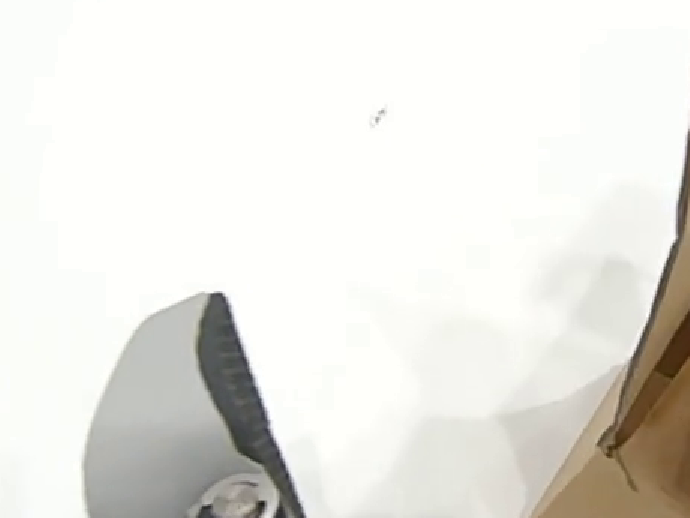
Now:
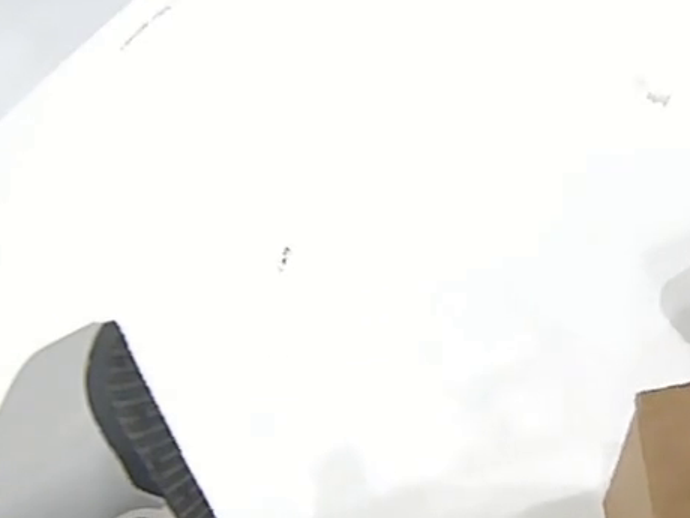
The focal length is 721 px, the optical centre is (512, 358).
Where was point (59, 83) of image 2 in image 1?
out of view
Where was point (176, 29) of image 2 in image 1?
out of view
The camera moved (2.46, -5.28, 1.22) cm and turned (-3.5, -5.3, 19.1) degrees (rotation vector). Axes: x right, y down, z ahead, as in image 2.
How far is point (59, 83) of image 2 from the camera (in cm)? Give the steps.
In image 1: out of view, so can't triangulate
Depth by eye: about 29.9 cm
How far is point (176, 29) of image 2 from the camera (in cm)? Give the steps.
In image 1: out of view, so can't triangulate
Depth by eye: about 31.1 cm
